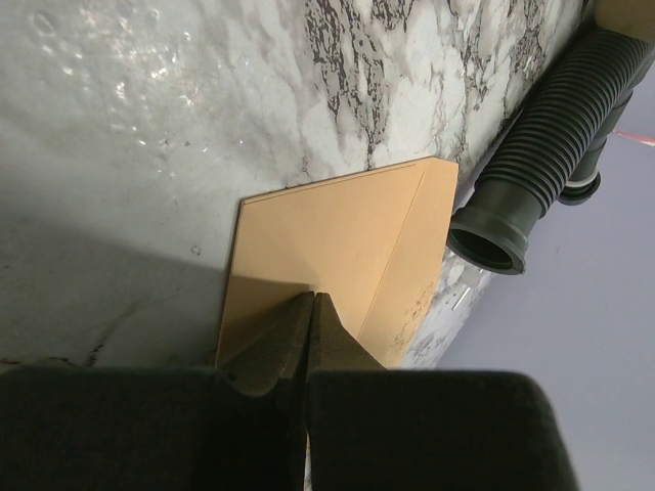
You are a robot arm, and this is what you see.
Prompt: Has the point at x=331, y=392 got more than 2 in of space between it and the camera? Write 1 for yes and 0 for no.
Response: 0

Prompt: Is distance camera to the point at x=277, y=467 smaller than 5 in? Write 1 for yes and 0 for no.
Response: 1

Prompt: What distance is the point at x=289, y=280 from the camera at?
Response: About 5.2 in

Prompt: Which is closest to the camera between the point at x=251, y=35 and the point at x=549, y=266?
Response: The point at x=251, y=35

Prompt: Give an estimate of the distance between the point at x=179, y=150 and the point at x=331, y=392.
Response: About 2.3 in

